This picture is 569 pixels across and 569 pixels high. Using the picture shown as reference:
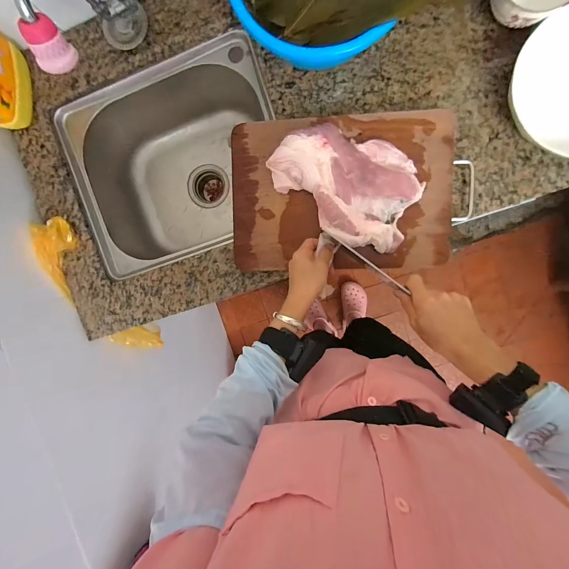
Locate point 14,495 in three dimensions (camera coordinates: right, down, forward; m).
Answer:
(-0.461, 0.360, 0.490)

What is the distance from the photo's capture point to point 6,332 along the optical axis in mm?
463

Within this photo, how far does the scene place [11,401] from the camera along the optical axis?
1.566ft

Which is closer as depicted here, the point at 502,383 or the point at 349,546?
the point at 349,546

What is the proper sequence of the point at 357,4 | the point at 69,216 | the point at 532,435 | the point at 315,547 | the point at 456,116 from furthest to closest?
the point at 69,216 → the point at 456,116 → the point at 357,4 → the point at 532,435 → the point at 315,547

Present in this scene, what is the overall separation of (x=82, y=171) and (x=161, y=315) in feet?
1.115

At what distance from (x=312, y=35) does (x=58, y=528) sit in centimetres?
100.9

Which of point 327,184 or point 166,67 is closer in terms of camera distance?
point 327,184

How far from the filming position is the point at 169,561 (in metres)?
0.208

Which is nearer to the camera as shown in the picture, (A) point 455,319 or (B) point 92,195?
(A) point 455,319

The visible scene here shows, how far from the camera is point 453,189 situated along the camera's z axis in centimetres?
50.1

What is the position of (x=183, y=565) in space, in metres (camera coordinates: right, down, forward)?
(-0.072, 0.199, 0.203)

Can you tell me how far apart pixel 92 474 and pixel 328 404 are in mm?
613

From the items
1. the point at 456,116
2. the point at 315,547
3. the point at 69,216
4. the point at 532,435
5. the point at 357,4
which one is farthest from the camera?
the point at 69,216

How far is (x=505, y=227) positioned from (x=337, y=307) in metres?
0.791

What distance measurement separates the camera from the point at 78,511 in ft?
1.950

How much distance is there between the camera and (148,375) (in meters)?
0.815

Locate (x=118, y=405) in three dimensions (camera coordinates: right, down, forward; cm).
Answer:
(-41.6, 30.2, 72.1)

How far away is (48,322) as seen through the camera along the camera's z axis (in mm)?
558

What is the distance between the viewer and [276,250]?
0.512m

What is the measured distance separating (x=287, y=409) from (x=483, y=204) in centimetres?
47.4

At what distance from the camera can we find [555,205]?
3.933 feet

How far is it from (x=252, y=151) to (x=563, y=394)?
0.539 meters
